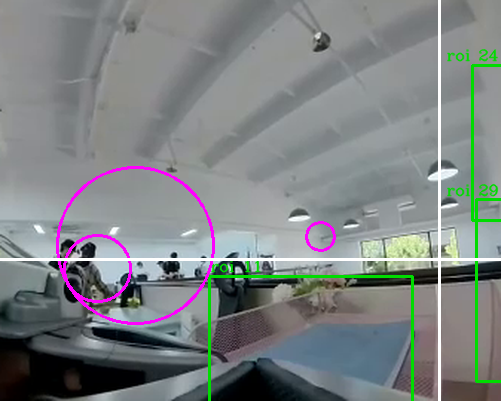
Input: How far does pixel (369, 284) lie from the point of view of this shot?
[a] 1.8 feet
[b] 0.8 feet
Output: a
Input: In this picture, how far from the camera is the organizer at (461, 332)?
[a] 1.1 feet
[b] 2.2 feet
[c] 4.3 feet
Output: a
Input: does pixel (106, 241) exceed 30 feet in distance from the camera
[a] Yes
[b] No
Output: b
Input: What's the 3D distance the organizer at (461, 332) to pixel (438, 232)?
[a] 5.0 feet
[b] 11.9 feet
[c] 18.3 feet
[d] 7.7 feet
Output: c
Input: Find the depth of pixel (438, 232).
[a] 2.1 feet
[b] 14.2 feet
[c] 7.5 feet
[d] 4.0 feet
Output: b
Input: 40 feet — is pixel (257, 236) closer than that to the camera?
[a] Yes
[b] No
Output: a
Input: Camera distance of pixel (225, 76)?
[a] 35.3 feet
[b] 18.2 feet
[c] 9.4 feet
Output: c
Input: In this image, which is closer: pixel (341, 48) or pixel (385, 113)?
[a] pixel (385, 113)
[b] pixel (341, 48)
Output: b
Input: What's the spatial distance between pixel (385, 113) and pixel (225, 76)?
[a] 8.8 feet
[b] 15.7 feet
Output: a
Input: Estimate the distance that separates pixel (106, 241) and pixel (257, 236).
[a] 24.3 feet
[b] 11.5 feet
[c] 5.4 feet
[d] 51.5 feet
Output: b
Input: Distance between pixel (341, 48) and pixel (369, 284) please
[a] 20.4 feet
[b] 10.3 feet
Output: b
